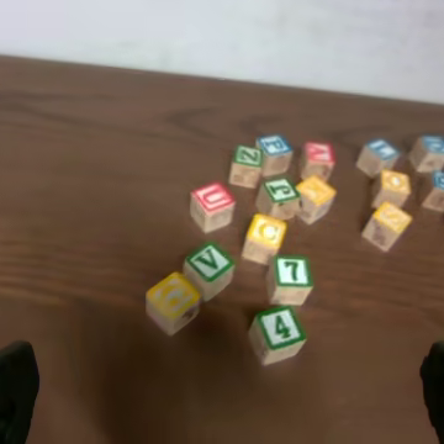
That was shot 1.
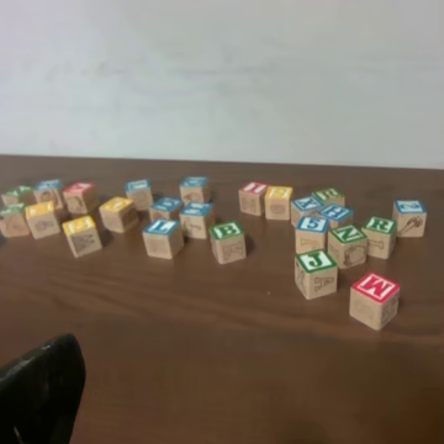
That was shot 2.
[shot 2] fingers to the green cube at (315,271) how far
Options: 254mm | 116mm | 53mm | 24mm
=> 254mm
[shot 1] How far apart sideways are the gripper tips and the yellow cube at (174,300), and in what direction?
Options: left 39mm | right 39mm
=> left 39mm
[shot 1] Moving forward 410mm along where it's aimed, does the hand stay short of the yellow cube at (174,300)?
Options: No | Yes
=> No
